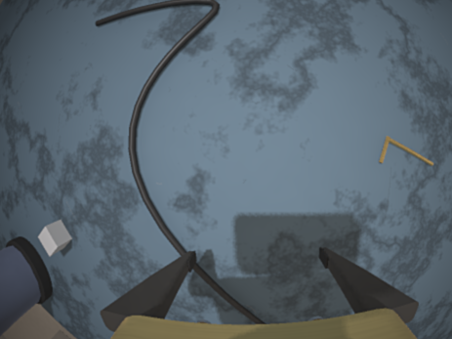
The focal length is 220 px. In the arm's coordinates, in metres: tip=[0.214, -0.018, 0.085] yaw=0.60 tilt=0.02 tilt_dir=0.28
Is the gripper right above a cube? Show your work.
Cube: pixel (55, 237)
Going straight down, the gripper lands at: (256, 234)
Error right in the picture ≈ -0.188 m
Error up in the picture ≈ -0.004 m
Picture right, in the arm's axes = (cos(yaw), sin(yaw)) = (cos(0.60), sin(0.60)) = (0.825, 0.565)
Picture up, in the arm's axes = (-sin(yaw), cos(yaw)) = (-0.565, 0.825)
Move = error right × picture right + error up × picture up = -0.188 × (0.825, 0.565) + (-0.004) × (-0.565, 0.825) = (-0.153, -0.110) m
Target = tip + move = (0.214, -0.018) + (-0.153, -0.110) = (0.061, -0.128) m
Distance to move = √((-0.153)² + (-0.110)²) = 0.188 m
Lined up (within 0.02 m)? 0.188 ≥ 0.02, so no
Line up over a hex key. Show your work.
Hex key: pixel (403, 148)
Going straight down, the gripper lands at: (256, 234)
Error right in the picture ≈ 0.124 m
Error up in the picture ≈ 0.066 m
Picture right, in the arm's axes = (cos(yaw), sin(yaw)) = (cos(0.60), sin(0.60)) = (0.825, 0.565)
Picture up, in the arm's axes = (-sin(yaw), cos(yaw)) = (-0.565, 0.825)
Move = error right × picture right + error up × picture up = 0.124 × (0.825, 0.565) + 0.066 × (-0.565, 0.825) = (0.065, 0.125) m
Target = tip + move = (0.214, -0.018) + (0.065, 0.125) = (0.279, 0.107) m
Distance to move = √(0.065² + 0.125²) = 0.141 m
Already lined up (within 0.02 m)? 0.141 ≥ 0.02, so no
